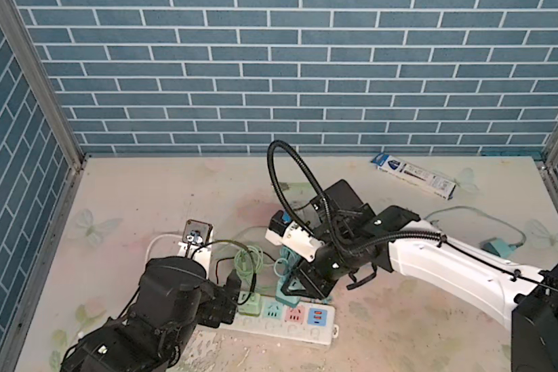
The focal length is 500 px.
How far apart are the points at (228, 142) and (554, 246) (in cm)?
78.9
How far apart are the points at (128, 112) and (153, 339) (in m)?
0.772
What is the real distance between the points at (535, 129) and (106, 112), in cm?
103.8
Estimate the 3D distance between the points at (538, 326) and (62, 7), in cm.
98.8
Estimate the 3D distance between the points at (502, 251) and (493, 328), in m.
0.176
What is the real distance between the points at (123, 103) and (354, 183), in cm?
57.0
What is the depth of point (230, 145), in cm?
125.6
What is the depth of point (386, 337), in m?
0.938
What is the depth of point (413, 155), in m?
1.275
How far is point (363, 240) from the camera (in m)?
0.664
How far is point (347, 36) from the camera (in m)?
1.027
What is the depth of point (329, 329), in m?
0.919
